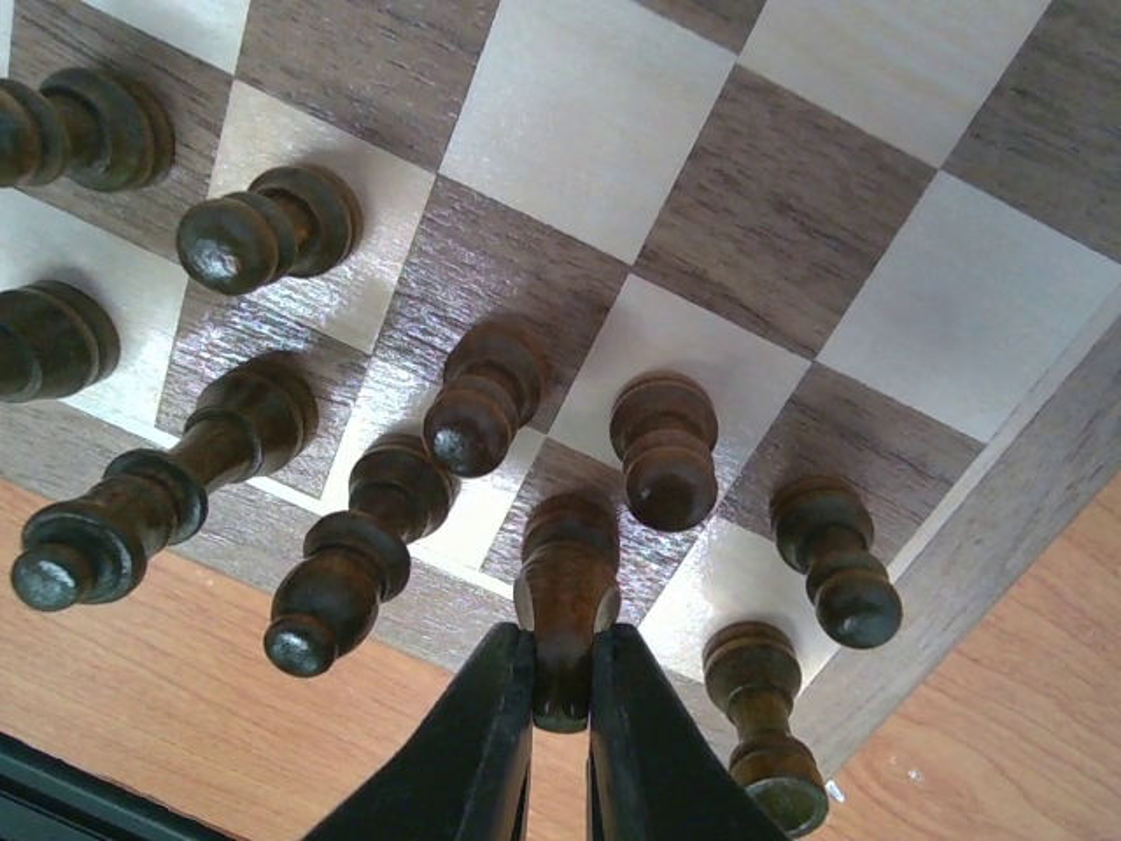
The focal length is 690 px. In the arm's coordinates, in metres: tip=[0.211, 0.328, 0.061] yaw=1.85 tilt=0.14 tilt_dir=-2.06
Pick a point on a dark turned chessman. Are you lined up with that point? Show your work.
Dark turned chessman: pixel (91, 544)
Spot straight below the gripper: (570, 650)
Offset right in the image ≈ -0.048 m
Offset up in the image ≈ 0.027 m
Image right, in the arm's axes = (cos(yaw), sin(yaw)) = (cos(1.85), sin(1.85)) = (-0.276, 0.961)
Image up, in the arm's axes = (-sin(yaw), cos(yaw)) = (-0.961, -0.276)
Move = offset right * image right + offset up * image up = -0.048 * (-0.276, 0.961) + 0.027 * (-0.961, -0.276) = (-0.013, -0.054) m
Goal = tip + move = (0.211, 0.328) + (-0.013, -0.054) = (0.198, 0.274) m
Length of the move = sqrt((-0.013)^2 + (-0.054)^2) = 0.056 m
Lined up (within 0.02 m)? 0.056 >= 0.02, so no
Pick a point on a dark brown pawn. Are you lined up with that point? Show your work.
Dark brown pawn: pixel (818, 517)
Spot straight below the gripper: (570, 650)
Offset right in the image ≈ 0.036 m
Offset up in the image ≈ 0.013 m
Image right, in the arm's axes = (cos(yaw), sin(yaw)) = (cos(1.85), sin(1.85)) = (-0.276, 0.961)
Image up, in the arm's axes = (-sin(yaw), cos(yaw)) = (-0.961, -0.276)
Move = offset right * image right + offset up * image up = 0.036 * (-0.276, 0.961) + 0.013 * (-0.961, -0.276) = (-0.022, 0.031) m
Goal = tip + move = (0.211, 0.328) + (-0.022, 0.031) = (0.189, 0.359) m
Length of the move = sqrt((-0.022)^2 + 0.031^2) = 0.038 m
Lined up (within 0.02 m)? 0.038 >= 0.02, so no
